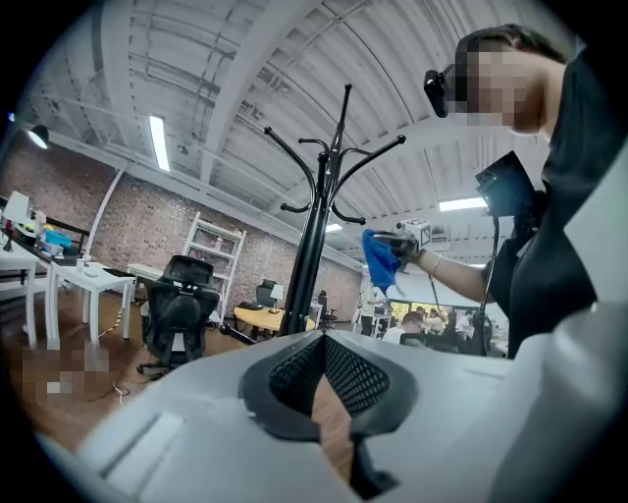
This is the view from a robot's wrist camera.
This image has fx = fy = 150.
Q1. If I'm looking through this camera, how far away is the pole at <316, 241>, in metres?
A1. approximately 0.30 m

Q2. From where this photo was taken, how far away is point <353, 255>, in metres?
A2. approximately 5.04 m

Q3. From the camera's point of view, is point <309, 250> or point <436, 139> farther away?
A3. point <436, 139>

